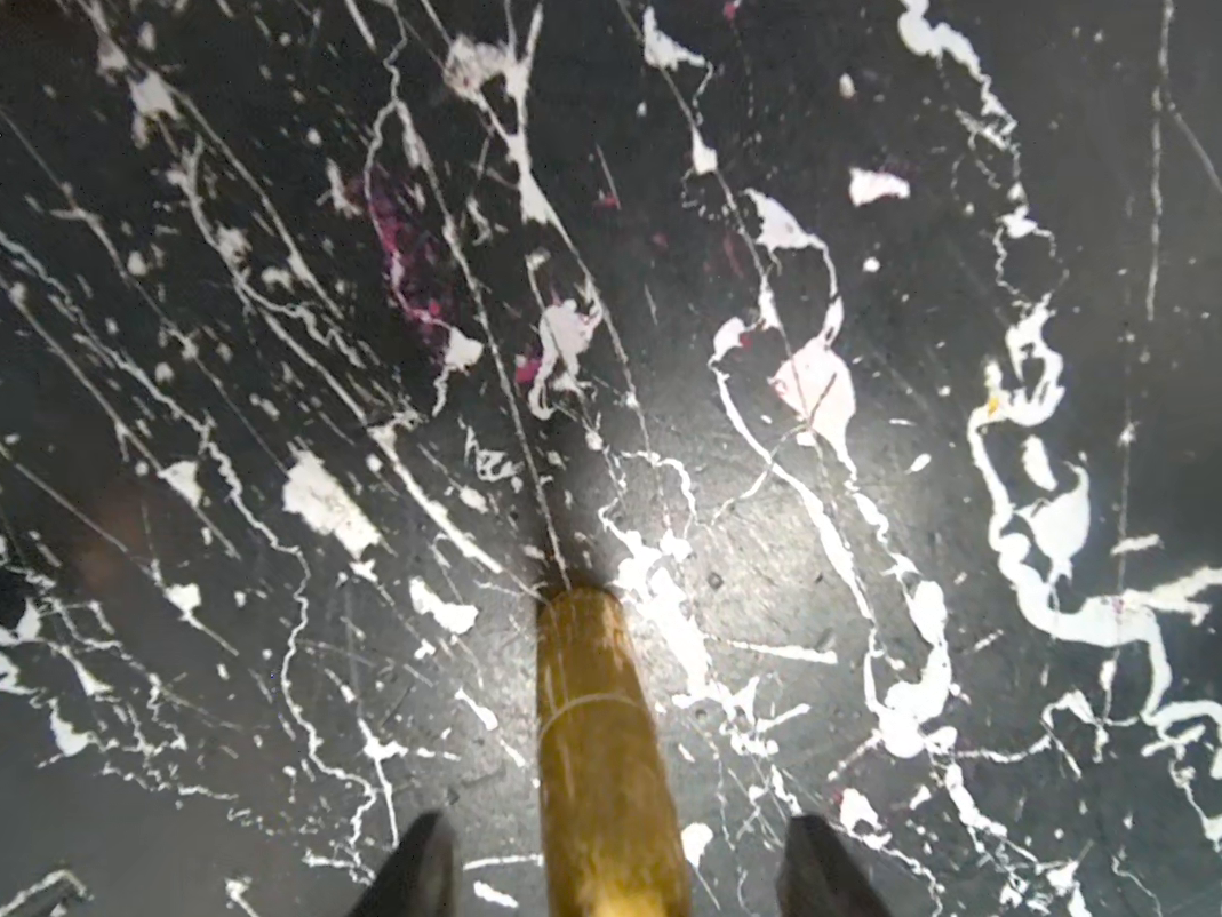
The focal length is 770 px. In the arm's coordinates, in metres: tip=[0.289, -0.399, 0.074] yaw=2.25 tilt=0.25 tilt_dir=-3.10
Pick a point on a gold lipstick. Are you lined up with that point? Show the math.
Gold lipstick: at (611, 799)
Where the gripper would land: (631, 859)
Offset right in the picture ≈ -0.001 m
Offset up in the picture ≈ 0.003 m
Picture right, in the arm's axes = (cos(yaw), sin(yaw)) = (cos(2.25), sin(2.25)) = (-0.628, 0.778)
Picture up, in the arm's axes = (-sin(yaw), cos(yaw)) = (-0.778, -0.628)
Move = offset right × picture right + offset up × picture up = -0.001 × (-0.628, 0.778) + 0.003 × (-0.778, -0.628) = (-0.002, -0.003) m
Target = tip + move = (0.289, -0.399) + (-0.002, -0.003) = (0.287, -0.402) m
Distance to move = √((-0.002)² + (-0.003)²) = 0.004 m
Lined up (within 0.02 m)? 0.004 < 0.02, so yes
